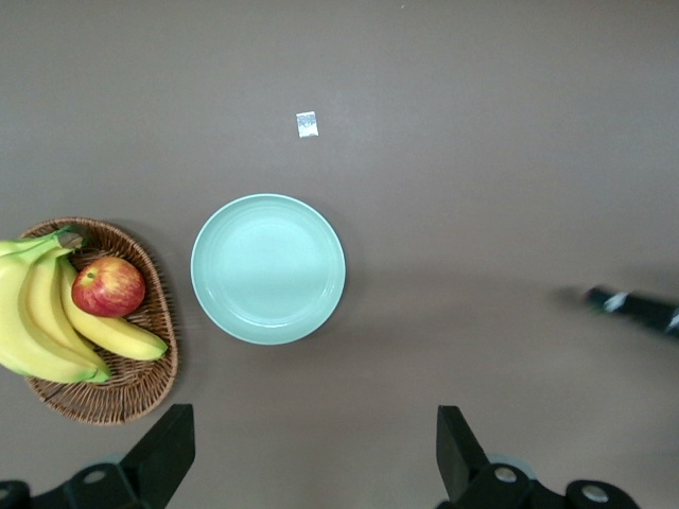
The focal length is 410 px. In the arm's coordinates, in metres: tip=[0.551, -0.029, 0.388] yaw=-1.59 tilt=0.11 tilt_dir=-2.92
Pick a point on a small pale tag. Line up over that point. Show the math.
Small pale tag: at (306, 125)
Where the gripper would land: (327, 252)
Gap right in the image: about -0.023 m
Gap up in the image: about 0.161 m
Image right, in the arm's axes = (cos(yaw), sin(yaw)) = (cos(-1.59), sin(-1.59)) = (-0.019, -1.000)
Image up, in the arm's axes = (-sin(yaw), cos(yaw)) = (1.000, -0.019)
Move = gap right * image right + gap up * image up = -0.023 * (-0.019, -1.000) + 0.161 * (1.000, -0.019) = (0.161, 0.020) m
New position = tip + move = (0.551, -0.029) + (0.161, 0.020) = (0.712, -0.009) m
Length of the move = sqrt(0.161^2 + 0.020^2) = 0.162 m
Lined up already (within 0.02 m)? 0.162 >= 0.02, so no
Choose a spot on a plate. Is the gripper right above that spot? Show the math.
Plate: at (267, 269)
Where the gripper would land: (327, 252)
Gap right in the image: about -0.080 m
Gap up in the image: about -0.023 m
Image right, in the arm's axes = (cos(yaw), sin(yaw)) = (cos(-1.59), sin(-1.59)) = (-0.019, -1.000)
Image up, in the arm's axes = (-sin(yaw), cos(yaw)) = (1.000, -0.019)
Move = gap right * image right + gap up * image up = -0.080 * (-0.019, -1.000) + (-0.023) * (1.000, -0.019) = (-0.021, 0.080) m
New position = tip + move = (0.551, -0.029) + (-0.021, 0.080) = (0.530, 0.051) m
Length of the move = sqrt((-0.021)^2 + 0.080^2) = 0.083 m
Lined up (within 0.02 m)? 0.083 >= 0.02, so no
